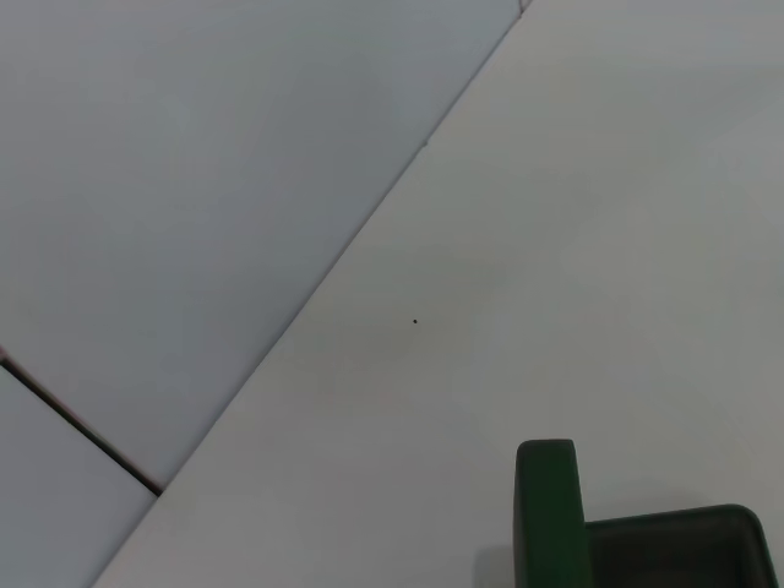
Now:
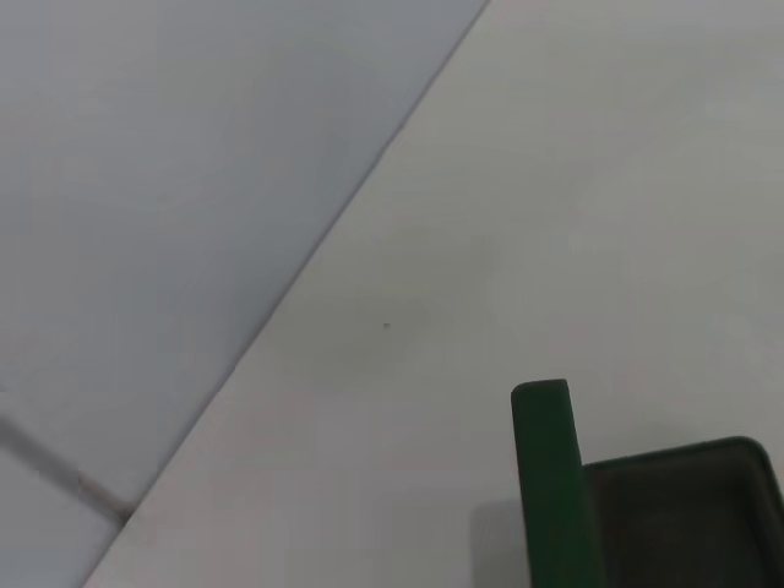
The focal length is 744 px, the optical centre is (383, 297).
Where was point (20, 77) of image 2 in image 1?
[92, 49]
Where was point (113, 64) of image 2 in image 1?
[177, 42]
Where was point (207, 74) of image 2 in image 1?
[263, 59]
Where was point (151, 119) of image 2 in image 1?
[208, 98]
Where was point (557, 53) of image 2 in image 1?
[596, 60]
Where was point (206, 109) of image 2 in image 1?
[259, 93]
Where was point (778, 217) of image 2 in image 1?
out of view
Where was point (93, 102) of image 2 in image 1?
[157, 78]
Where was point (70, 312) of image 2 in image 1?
[122, 280]
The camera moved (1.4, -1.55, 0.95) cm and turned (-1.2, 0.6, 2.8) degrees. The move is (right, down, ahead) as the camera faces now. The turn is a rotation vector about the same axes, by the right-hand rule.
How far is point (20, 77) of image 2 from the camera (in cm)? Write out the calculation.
Same point in image 1: (92, 49)
Lens distortion: small
With the camera's turn undone = (92, 49) rotated by (1.2, -0.6, -2.8) degrees = (69, 45)
Shift in x = 69 − 20 = 49 px
Pixels from centre = 69 − 383 = -314 px
Depth = (focal length × move right − pixels from centre × move ahead) / shift = (744 × 1.4 − (-314) × 0.95) / 49 = (1041.6 − (-298.3)) / 49 = 1339.9 / 49 = 27.3 cm
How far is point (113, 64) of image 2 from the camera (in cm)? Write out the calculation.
Same point in image 1: (177, 42)
Lens distortion: small
With the camera's turn undone = (177, 42) rotated by (1.2, -0.6, -2.8) degrees = (154, 34)
Shift in x = 154 − 113 = 41 px
Pixels from centre = 154 − 383 = -229 px
Depth = (focal length × move right − pixels from centre × move ahead) / shift = (744 × 1.4 − (-229) × 0.95) / 41 = (1041.6 − (-217.55)) / 41 = 1259.15 / 41 = 30.7 cm
